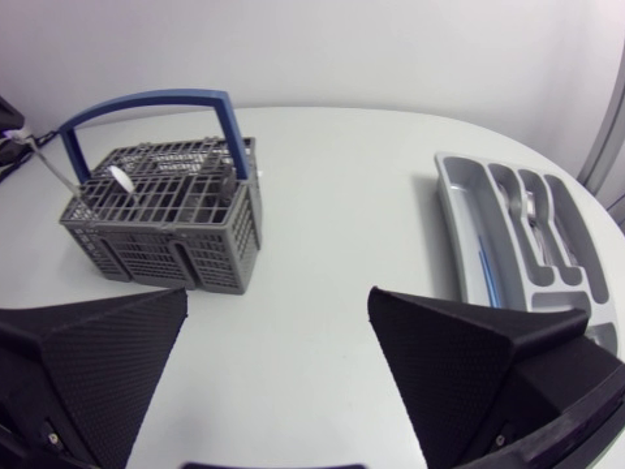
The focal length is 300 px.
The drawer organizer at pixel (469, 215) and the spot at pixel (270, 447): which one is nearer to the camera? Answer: The spot at pixel (270, 447)
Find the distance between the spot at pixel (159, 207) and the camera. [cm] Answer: Approx. 25.5 centimetres
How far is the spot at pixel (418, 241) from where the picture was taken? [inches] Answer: Approx. 15.1 inches
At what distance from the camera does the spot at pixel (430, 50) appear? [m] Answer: Approx. 0.538 metres
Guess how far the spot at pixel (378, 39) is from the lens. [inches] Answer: Approx. 21.0 inches
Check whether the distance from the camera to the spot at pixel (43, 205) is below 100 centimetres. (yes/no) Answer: Yes
